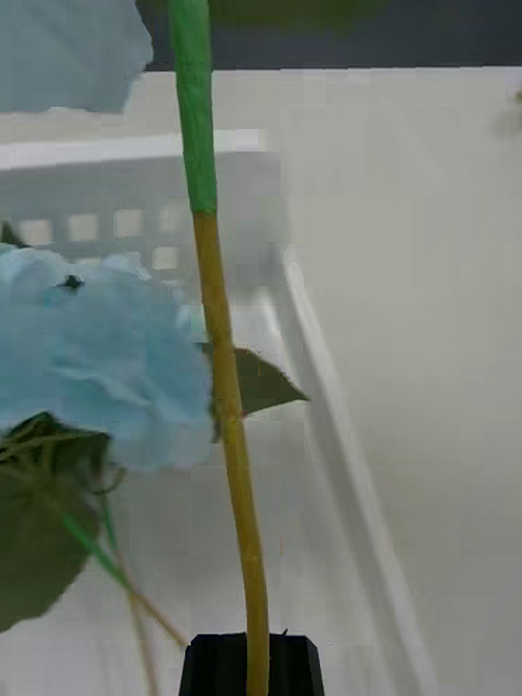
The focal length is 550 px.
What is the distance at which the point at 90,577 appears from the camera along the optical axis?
30.5cm

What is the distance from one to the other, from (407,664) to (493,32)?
81.42 inches

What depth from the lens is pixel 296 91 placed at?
19.09 inches

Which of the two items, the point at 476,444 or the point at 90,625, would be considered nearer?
the point at 90,625

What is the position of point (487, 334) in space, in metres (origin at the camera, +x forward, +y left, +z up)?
(0.447, -0.183, 0.011)

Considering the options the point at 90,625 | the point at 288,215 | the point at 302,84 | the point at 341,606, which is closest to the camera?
the point at 90,625

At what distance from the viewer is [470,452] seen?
15.94 inches

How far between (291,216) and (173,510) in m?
0.24

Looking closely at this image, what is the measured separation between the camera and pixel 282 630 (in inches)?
12.62

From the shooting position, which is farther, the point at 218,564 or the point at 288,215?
the point at 288,215

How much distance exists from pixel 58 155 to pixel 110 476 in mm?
179

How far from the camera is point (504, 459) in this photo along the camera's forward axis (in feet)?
1.35

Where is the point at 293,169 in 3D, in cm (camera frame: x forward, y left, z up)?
(45.4, -2.7, 14.5)

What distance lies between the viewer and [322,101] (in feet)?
1.60

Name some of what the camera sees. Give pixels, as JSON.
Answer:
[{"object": "pale-blue fluffy flower", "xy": [34, 18]}]

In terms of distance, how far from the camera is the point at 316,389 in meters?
0.36

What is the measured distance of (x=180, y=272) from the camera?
362 mm

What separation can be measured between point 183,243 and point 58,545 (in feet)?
0.63
